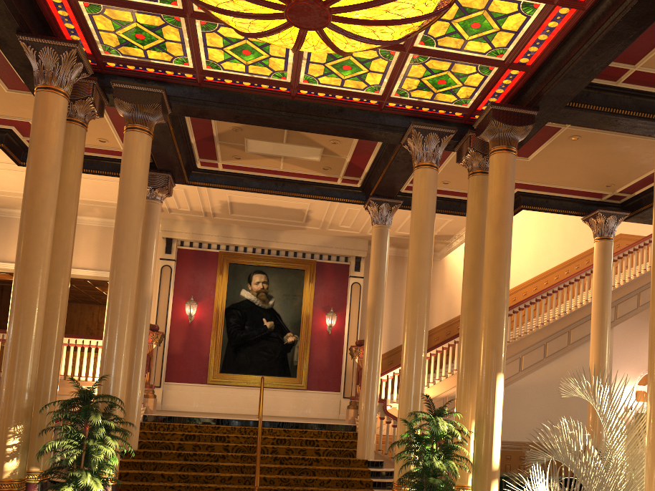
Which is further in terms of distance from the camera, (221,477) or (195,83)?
(221,477)

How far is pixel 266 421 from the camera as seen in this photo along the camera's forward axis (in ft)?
39.6

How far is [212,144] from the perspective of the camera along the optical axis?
11.2m

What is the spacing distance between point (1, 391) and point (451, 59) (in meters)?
6.41

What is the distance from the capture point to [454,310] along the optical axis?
17.3 meters

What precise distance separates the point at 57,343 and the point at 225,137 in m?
4.48

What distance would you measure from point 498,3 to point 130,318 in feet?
18.5

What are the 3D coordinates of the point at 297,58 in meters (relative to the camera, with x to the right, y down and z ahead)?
(-0.39, -2.25, 8.20)

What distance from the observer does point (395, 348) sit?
16.8 m

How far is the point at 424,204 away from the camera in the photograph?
8910mm

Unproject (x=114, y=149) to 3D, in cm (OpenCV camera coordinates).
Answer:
(-375, -162, 1171)

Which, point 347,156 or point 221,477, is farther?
point 347,156

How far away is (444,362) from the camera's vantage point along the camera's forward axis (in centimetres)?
1299

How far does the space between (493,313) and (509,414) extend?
6130mm

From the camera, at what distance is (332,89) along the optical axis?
894 centimetres

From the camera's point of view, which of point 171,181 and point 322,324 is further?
point 322,324

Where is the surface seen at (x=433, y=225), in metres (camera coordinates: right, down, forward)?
(1.51, -0.27, 8.92)

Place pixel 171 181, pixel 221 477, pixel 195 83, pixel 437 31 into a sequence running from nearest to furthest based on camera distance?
pixel 437 31 < pixel 195 83 < pixel 221 477 < pixel 171 181

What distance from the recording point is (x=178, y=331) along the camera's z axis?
1603cm

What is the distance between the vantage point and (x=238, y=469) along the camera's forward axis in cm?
1042

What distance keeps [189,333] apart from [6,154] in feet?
20.4

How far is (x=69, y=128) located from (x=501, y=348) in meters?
6.22

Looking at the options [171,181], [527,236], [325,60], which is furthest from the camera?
[527,236]
